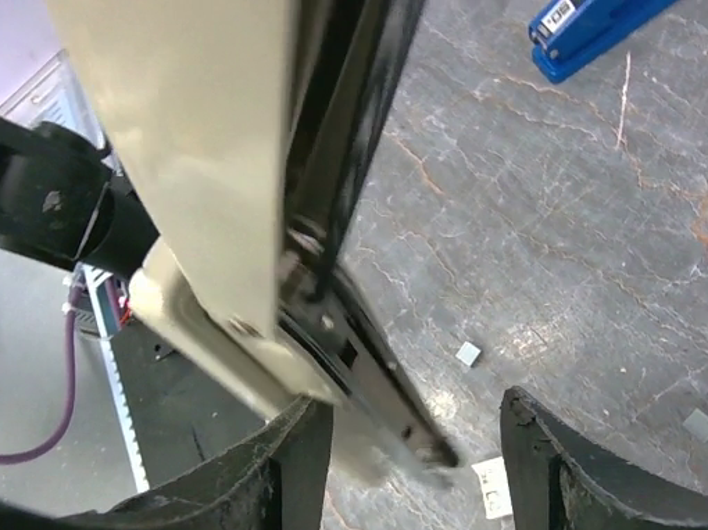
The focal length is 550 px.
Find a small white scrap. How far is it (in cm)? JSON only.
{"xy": [490, 471], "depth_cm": 30.6}
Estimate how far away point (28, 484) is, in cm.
46.1
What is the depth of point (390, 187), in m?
0.393
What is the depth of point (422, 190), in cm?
38.2
